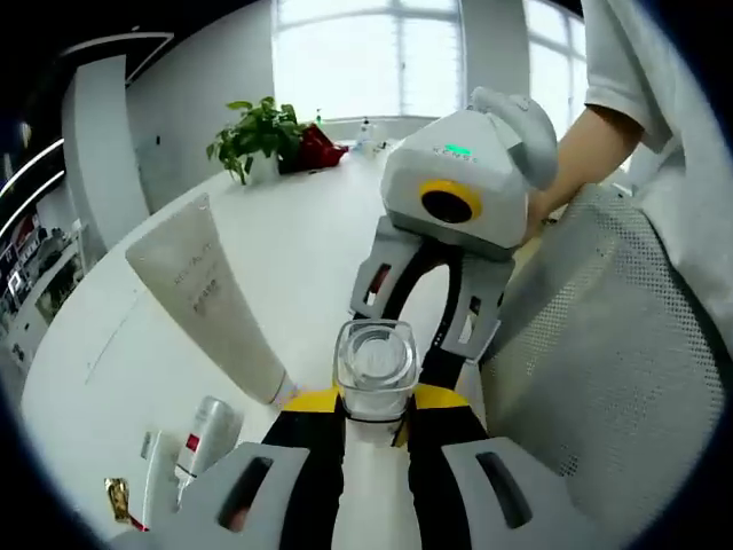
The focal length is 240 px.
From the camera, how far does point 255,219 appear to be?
0.53m

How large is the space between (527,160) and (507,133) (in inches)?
0.61

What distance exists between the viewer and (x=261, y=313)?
11.48 inches

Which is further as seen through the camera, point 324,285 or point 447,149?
point 324,285

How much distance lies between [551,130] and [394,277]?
12.1 cm

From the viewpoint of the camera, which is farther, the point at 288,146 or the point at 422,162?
the point at 288,146

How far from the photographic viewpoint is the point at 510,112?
0.08 metres

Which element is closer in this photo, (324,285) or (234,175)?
(324,285)

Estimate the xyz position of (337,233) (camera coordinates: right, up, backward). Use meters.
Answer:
(-0.065, 0.079, -0.448)

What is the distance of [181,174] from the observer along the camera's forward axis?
83.31 inches

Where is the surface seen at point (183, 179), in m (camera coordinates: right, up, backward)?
(-2.311, 1.178, -2.154)

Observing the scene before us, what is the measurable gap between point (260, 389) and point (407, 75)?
2.42 meters

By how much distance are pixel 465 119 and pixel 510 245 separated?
0.07 m

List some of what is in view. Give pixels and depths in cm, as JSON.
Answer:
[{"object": "potted plant", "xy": [254, 128], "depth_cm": 63.9}, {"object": "white table", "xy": [309, 229], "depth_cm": 46.5}, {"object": "pump bottle", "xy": [373, 361], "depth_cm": 8.1}, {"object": "white tube", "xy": [206, 298], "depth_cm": 10.7}]

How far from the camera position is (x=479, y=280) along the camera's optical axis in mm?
131

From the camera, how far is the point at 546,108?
154.9cm

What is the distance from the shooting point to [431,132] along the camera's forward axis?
3.50 inches

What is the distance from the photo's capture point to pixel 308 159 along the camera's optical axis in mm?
857
